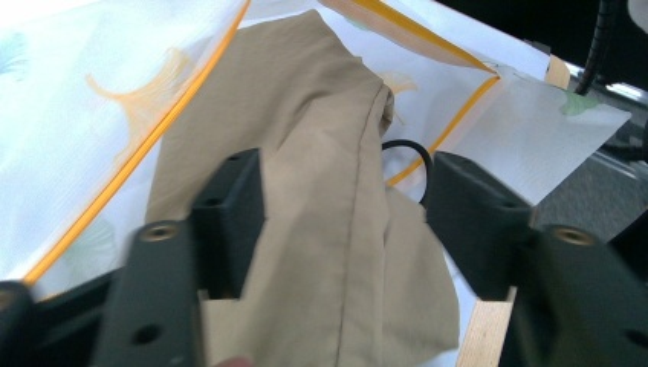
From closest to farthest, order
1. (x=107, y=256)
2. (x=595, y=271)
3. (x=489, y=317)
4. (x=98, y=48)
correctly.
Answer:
(x=595, y=271) → (x=107, y=256) → (x=489, y=317) → (x=98, y=48)

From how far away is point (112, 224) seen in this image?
20.8 centimetres

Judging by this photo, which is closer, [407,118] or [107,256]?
[107,256]

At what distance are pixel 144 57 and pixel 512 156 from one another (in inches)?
12.01

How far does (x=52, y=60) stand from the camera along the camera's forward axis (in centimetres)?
26.4

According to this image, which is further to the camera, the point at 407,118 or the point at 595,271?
the point at 407,118

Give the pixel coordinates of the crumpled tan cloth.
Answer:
[321,230]

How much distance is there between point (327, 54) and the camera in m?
0.254

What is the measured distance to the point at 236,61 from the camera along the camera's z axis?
25.5cm

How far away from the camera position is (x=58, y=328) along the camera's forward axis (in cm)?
6.2

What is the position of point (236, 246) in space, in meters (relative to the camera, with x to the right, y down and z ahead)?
(-0.021, 0.015, 0.080)

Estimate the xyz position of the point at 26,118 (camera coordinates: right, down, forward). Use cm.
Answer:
(-21.3, -4.7, 23.6)

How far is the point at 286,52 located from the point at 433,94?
13.7cm

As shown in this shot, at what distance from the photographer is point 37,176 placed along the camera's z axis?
0.709 ft

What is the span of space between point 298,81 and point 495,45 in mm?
242

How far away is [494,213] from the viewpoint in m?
0.077

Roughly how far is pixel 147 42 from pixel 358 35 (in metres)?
0.194

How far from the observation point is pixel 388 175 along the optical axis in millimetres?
253
